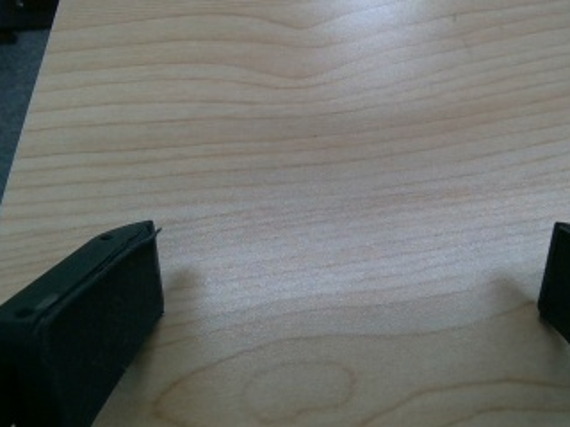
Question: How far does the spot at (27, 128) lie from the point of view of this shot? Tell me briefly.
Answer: That's 137 mm.

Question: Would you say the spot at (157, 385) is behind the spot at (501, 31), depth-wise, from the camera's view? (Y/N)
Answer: N

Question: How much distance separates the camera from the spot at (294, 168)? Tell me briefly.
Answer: Close to 122 mm.

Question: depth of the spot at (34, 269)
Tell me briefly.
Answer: Roughly 114 mm from the viewpoint.

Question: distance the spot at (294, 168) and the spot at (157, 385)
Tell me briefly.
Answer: Roughly 71 mm.

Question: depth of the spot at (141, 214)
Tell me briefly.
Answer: Depth: 119 mm.

